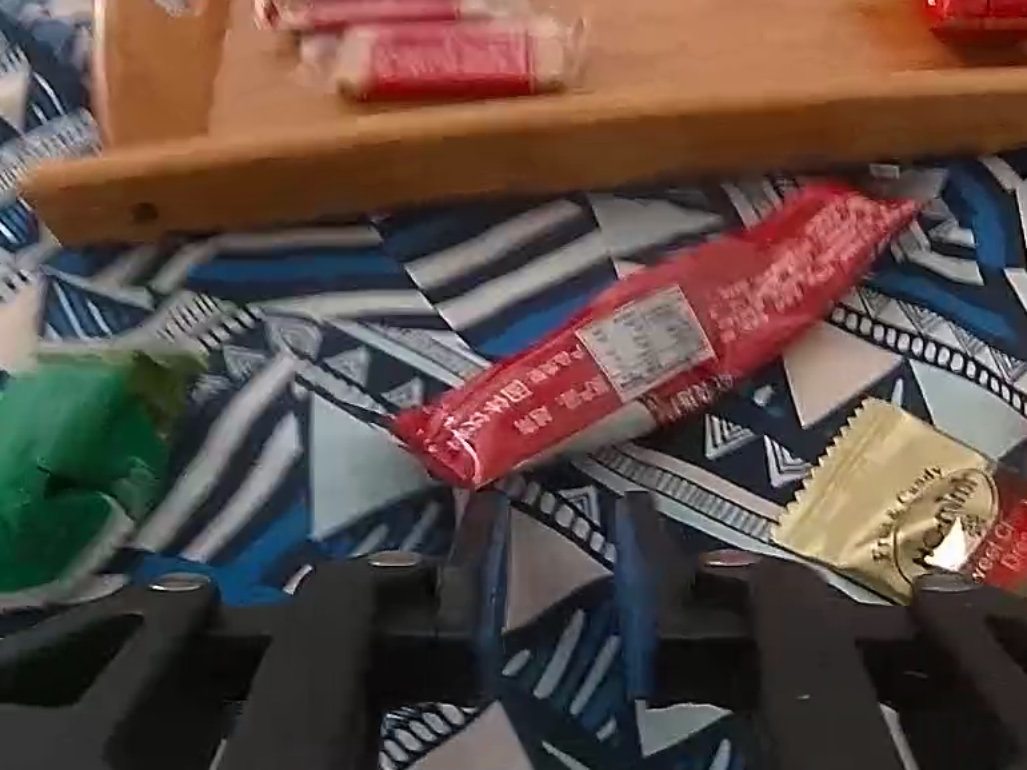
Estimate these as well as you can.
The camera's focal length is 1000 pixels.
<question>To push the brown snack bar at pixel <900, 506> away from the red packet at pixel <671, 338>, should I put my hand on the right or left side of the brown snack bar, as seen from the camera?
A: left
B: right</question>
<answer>A: left</answer>
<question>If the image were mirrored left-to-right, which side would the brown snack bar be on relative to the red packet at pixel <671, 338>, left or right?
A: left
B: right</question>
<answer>A: left</answer>
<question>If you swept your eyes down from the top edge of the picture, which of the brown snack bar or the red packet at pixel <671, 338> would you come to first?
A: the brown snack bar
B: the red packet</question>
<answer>B: the red packet</answer>
